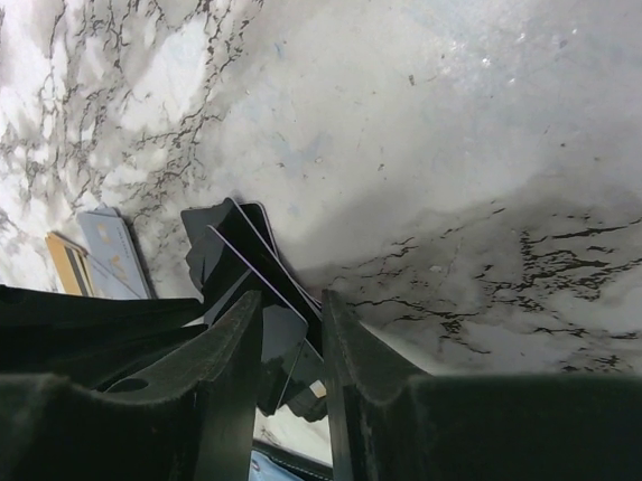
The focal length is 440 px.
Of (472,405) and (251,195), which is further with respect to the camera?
(251,195)

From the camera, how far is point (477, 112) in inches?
3.86

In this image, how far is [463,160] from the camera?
10.4 centimetres

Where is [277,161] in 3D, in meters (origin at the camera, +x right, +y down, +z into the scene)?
(-0.014, -0.026, 0.143)

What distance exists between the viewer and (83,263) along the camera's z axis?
0.283 m

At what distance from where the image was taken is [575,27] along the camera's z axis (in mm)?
82

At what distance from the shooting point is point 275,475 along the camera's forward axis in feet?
0.721

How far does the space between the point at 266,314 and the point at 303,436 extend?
0.231ft

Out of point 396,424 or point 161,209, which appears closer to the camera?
point 396,424

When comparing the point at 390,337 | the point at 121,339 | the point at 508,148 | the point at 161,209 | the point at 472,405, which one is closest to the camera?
the point at 472,405

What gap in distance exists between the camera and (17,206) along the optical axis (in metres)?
0.342

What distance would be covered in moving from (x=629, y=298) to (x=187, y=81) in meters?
0.146

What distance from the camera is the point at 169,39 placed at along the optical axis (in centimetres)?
15.3

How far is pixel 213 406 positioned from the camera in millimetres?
70

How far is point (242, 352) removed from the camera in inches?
3.98

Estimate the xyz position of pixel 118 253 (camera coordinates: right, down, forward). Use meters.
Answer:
(-0.112, 0.007, 0.240)

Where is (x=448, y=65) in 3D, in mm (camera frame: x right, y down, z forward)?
(28, -39, 98)

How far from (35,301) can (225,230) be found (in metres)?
0.073

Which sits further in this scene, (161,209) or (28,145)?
(28,145)

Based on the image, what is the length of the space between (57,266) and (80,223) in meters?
0.077

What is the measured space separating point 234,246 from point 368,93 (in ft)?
0.271

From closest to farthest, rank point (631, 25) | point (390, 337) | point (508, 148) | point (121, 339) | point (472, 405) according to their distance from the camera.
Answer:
point (472, 405) < point (631, 25) < point (508, 148) < point (390, 337) < point (121, 339)

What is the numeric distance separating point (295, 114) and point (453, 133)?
49 millimetres
